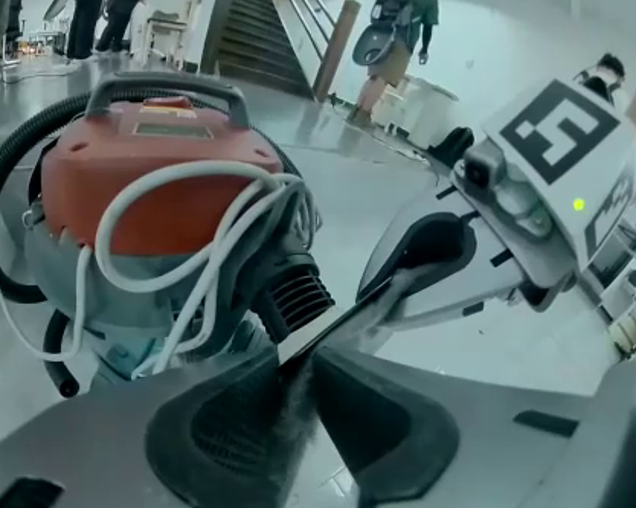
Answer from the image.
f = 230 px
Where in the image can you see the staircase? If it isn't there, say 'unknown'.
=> 253,32
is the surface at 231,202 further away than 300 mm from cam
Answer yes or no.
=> no
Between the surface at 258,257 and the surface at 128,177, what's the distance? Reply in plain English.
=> Around 94 mm, point to point.
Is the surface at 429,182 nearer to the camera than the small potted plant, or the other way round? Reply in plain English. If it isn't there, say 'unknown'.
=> unknown
